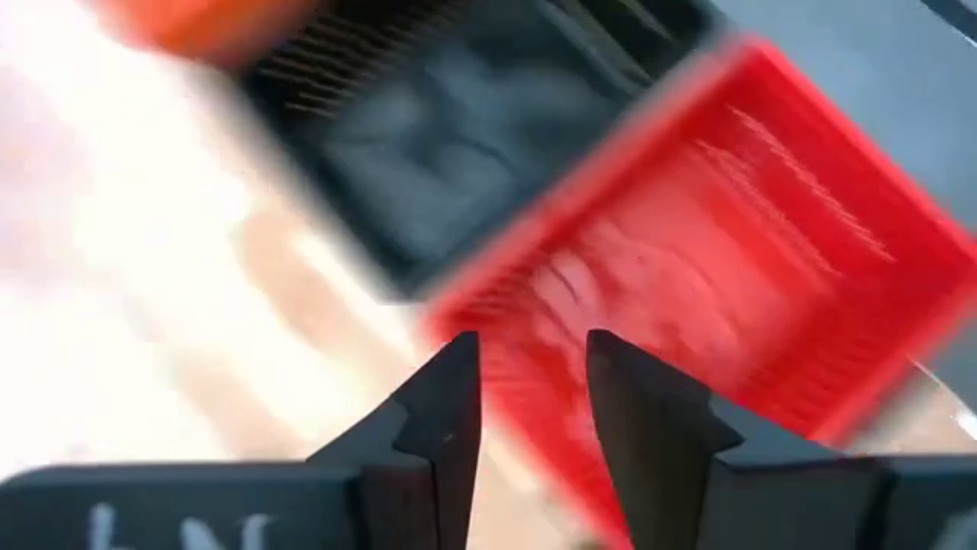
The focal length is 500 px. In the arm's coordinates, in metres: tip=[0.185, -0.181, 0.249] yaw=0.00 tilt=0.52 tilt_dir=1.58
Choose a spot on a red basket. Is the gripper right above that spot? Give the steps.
Red basket: pixel (738, 242)
Where the gripper would land: (502, 358)
Error right in the image ≈ 0.171 m
Error up in the image ≈ 0.084 m
Image right, in the arm's axes = (cos(yaw), sin(yaw)) = (cos(0.00), sin(0.00)) = (1.000, 0.000)
Image up, in the arm's axes = (-sin(yaw), cos(yaw)) = (0.000, 1.000)
Move = error right × image right + error up × image up = 0.171 × (1.000, 0.000) + 0.084 × (0.000, 1.000) = (0.171, 0.084) m
New position = tip + move = (0.185, -0.181) + (0.171, 0.084) = (0.356, -0.097) m
Length of the move = √(0.171² + 0.084²) = 0.191 m
Lined up (within 0.02 m)? 0.191 ≥ 0.02, so no
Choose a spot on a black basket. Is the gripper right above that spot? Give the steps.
Black basket: pixel (438, 101)
Where the gripper would land: (502, 358)
Error right in the image ≈ -0.050 m
Error up in the image ≈ 0.196 m
Image right, in the arm's axes = (cos(yaw), sin(yaw)) = (cos(0.00), sin(0.00)) = (1.000, 0.000)
Image up, in the arm's axes = (-sin(yaw), cos(yaw)) = (0.000, 1.000)
Move = error right × image right + error up × image up = -0.050 × (1.000, 0.000) + 0.196 × (0.000, 1.000) = (-0.050, 0.196) m
New position = tip + move = (0.185, -0.181) + (-0.050, 0.196) = (0.135, 0.015) m
Length of the move = √((-0.050)² + 0.196²) = 0.202 m
Lined up (within 0.02 m)? 0.202 ≥ 0.02, so no
